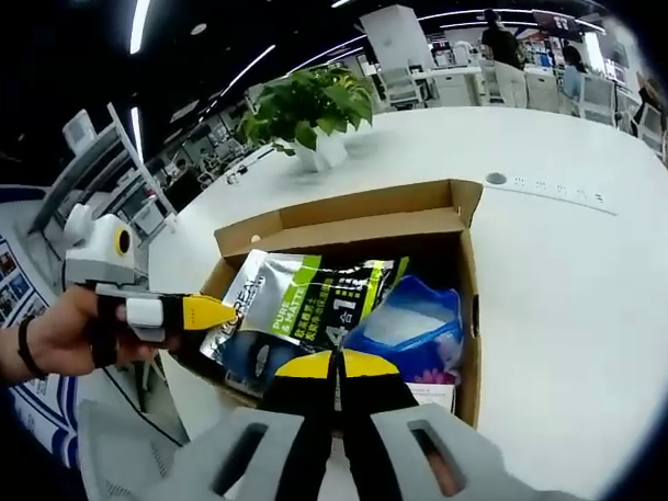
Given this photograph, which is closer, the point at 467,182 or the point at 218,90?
the point at 467,182

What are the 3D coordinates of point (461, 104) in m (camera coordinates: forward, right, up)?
(2.102, 1.553, 1.793)

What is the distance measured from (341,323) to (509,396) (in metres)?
0.163

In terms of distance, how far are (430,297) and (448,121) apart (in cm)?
68.7

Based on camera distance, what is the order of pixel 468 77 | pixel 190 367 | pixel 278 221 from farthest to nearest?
pixel 468 77, pixel 278 221, pixel 190 367

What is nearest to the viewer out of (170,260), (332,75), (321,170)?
(332,75)

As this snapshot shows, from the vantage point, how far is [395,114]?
2.777 feet

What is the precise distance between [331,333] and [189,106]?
6863 millimetres

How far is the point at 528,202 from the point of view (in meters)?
0.251

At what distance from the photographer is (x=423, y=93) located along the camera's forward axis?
246.3cm

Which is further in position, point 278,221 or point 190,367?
point 278,221

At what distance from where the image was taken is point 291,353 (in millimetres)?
152

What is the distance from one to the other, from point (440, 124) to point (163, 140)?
682.0cm

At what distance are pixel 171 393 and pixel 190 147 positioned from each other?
6648mm

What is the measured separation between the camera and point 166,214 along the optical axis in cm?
182.5

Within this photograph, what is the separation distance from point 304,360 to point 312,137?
1.575 feet

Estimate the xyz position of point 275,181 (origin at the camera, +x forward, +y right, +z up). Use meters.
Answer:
(0.743, -0.197, 0.234)

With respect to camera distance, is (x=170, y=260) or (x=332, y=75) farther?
(x=170, y=260)

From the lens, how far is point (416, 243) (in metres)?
0.184

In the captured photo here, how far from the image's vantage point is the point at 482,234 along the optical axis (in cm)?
25.7

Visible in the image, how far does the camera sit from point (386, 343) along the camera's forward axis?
14.5 cm

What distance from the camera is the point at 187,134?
4.771 metres

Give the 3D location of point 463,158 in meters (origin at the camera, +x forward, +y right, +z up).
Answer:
(0.400, 0.269, 0.192)
